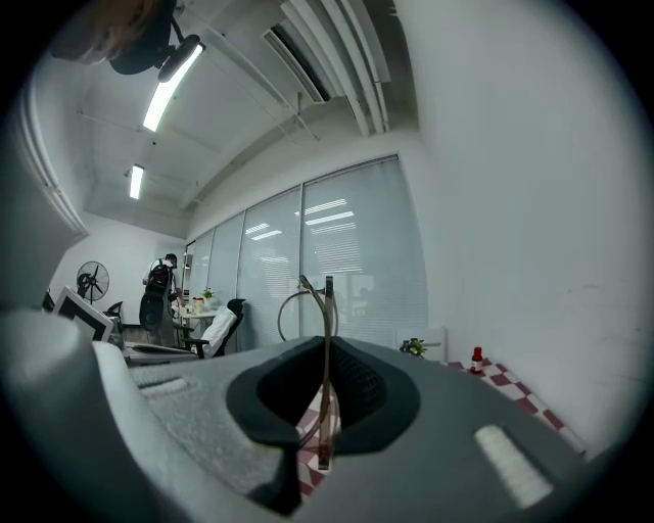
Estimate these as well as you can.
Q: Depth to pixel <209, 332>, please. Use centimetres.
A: Roughly 124.3 cm
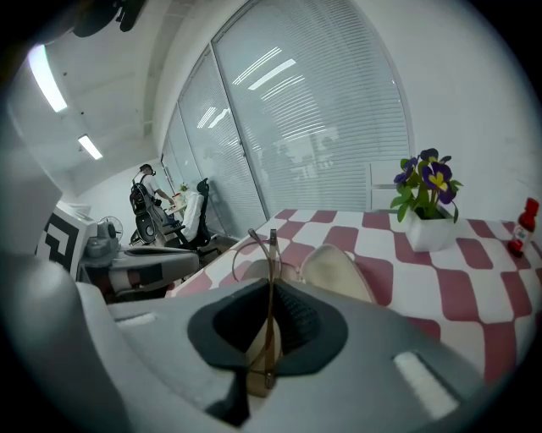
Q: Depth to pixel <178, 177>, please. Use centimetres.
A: Roughly 242.4 cm
